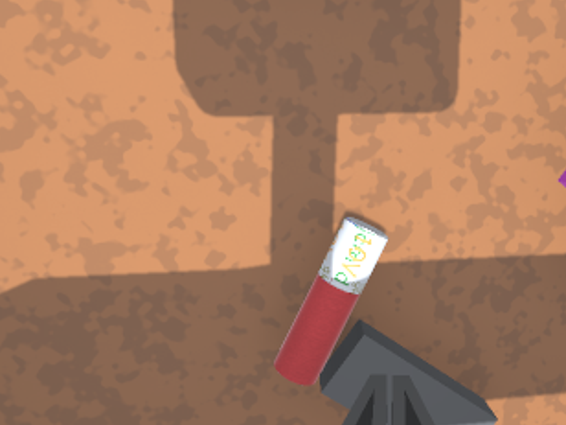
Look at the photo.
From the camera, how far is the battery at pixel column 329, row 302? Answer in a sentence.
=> That's 14.0 centimeters.
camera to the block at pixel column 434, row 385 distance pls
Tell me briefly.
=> 14.5 centimeters, roughly.
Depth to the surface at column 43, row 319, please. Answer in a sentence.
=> I'd say 15.9 centimeters.
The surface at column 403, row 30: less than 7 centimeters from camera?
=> no
